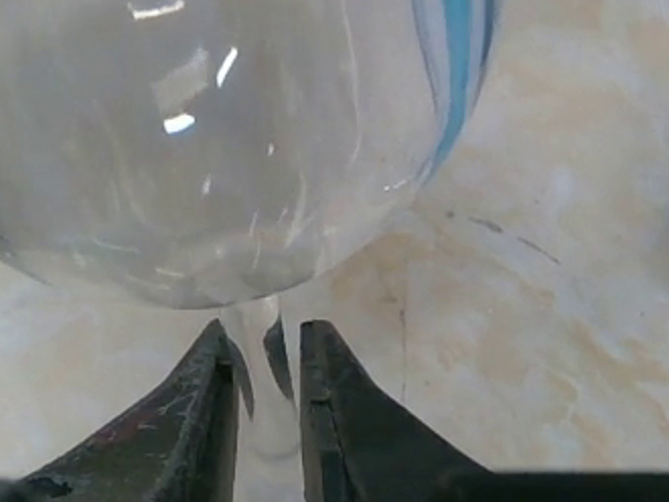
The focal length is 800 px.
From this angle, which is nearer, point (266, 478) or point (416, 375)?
point (266, 478)

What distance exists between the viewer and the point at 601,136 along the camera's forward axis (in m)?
0.352

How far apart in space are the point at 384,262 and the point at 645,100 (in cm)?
16.6

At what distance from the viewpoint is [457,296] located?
0.962ft

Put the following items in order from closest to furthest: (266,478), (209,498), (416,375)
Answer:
(209,498)
(266,478)
(416,375)

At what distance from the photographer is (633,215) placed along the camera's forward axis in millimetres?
336

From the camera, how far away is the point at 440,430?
0.268 meters

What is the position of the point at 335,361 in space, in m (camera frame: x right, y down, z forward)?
(0.000, 0.017, 0.121)

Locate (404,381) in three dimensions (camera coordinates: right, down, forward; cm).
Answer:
(2.3, 4.4, 27.2)

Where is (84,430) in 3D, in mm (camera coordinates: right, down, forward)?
(-75, 54, 235)

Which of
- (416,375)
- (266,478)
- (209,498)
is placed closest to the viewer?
(209,498)

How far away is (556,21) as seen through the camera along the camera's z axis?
1.243ft

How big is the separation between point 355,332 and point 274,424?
0.146 ft

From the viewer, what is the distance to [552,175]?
33.3 centimetres

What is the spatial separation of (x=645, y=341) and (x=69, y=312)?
0.211 m

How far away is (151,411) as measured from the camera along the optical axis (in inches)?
3.93

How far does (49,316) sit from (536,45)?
247 mm

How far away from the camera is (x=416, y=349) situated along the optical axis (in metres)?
0.279

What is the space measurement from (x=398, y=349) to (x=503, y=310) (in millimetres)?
46

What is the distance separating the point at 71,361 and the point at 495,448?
142mm

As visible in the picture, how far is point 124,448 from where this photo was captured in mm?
88
